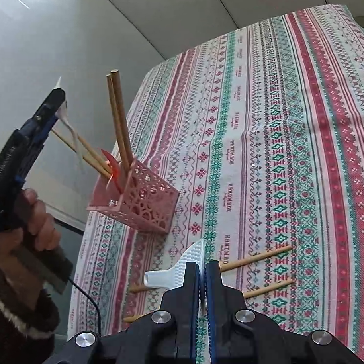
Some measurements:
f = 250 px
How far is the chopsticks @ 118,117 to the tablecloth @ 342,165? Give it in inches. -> approximately 10.2 in
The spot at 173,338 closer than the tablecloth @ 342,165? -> yep
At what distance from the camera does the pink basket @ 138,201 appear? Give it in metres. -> approximately 0.312 m
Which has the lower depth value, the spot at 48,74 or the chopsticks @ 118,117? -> the chopsticks @ 118,117
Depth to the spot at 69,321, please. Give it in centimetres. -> approximately 39.5 cm
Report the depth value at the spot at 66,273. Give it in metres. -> approximately 0.249 m
